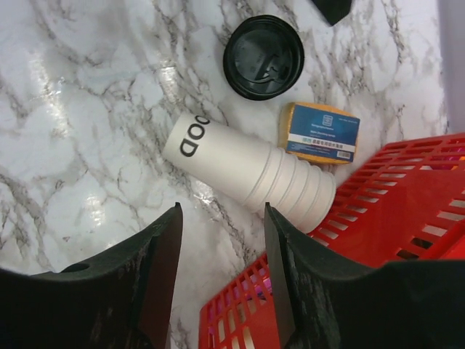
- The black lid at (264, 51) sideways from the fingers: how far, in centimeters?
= right by 4.4
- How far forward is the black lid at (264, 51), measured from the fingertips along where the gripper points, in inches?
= 10.0
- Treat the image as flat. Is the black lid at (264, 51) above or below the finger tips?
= above
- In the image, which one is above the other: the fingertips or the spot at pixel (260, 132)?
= the spot at pixel (260, 132)
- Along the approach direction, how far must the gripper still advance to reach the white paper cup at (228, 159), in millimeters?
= 132
